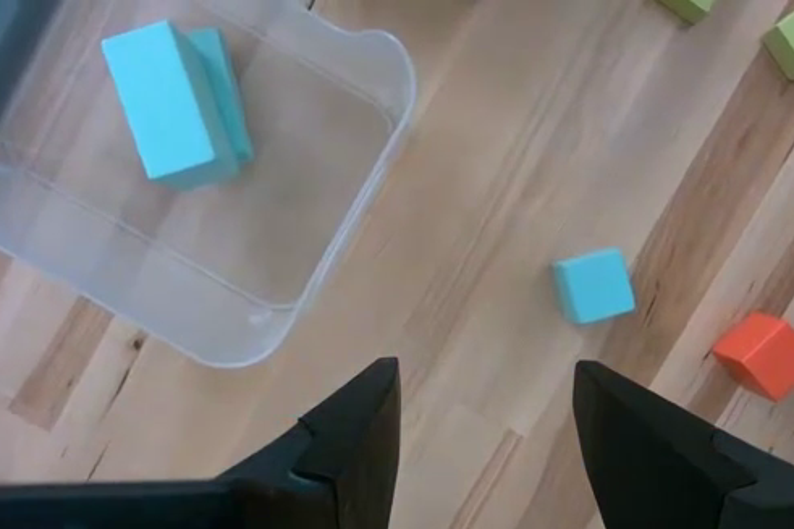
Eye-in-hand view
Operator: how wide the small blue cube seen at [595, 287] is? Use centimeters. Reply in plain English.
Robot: The small blue cube seen at [595, 287] is roughly 3.4 cm across.
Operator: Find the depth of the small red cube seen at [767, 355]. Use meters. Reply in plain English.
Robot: Seen from the camera, the small red cube seen at [767, 355] lies at a depth of 0.253 m.
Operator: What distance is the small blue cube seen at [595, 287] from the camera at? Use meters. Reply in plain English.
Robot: The z-distance from the camera to the small blue cube seen at [595, 287] is 0.247 m.
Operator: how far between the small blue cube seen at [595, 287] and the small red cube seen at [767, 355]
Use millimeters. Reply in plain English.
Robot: distance from the small blue cube seen at [595, 287] to the small red cube seen at [767, 355] is roughly 92 mm
